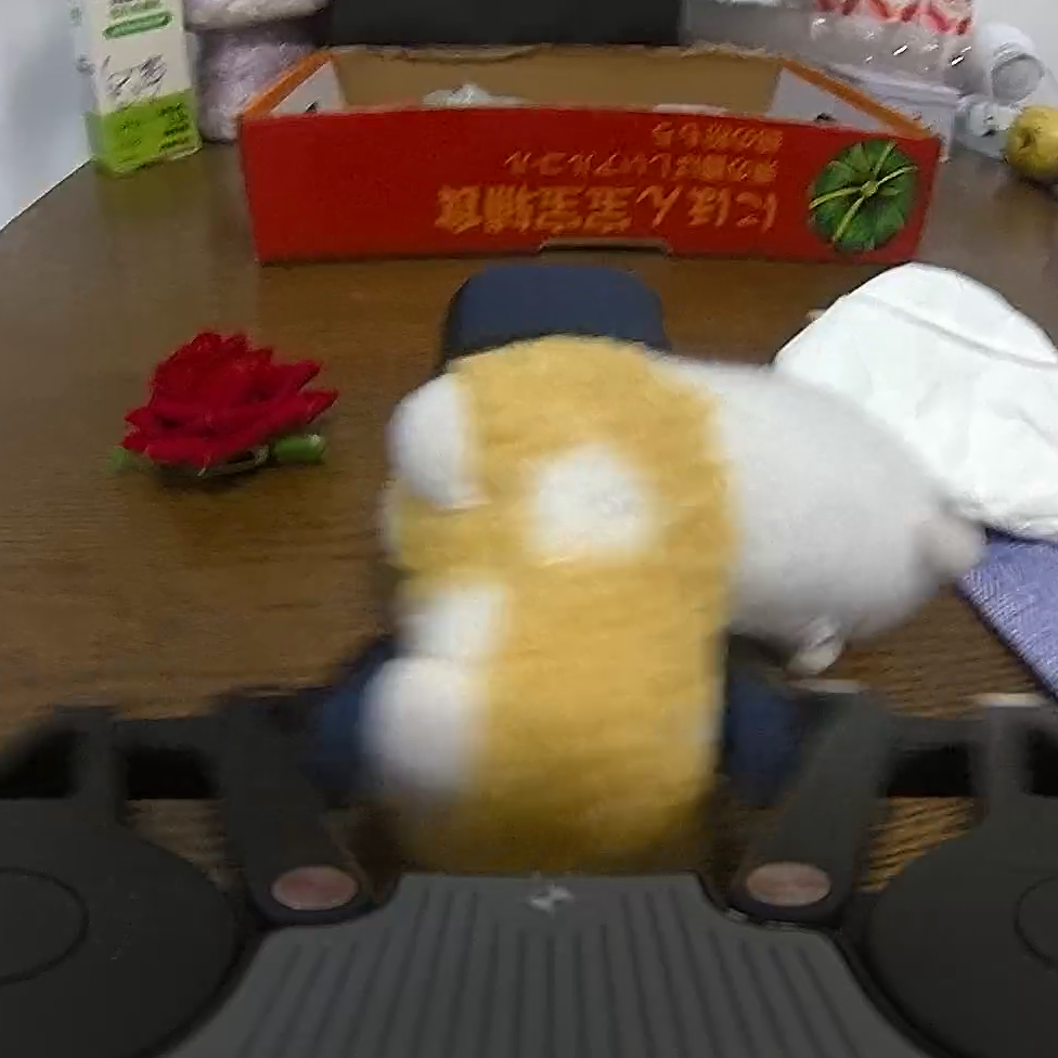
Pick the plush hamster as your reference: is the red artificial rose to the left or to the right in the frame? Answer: left
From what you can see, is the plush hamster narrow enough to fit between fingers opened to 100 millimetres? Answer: Yes
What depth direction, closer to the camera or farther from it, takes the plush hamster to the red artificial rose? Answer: farther
